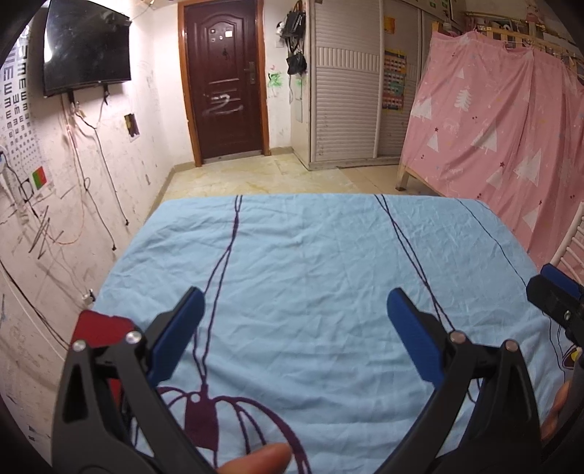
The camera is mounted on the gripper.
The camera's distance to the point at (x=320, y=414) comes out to 11 centimeters.
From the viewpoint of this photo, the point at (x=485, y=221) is 28 centimeters away.
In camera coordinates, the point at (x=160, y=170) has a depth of 190 centimeters.
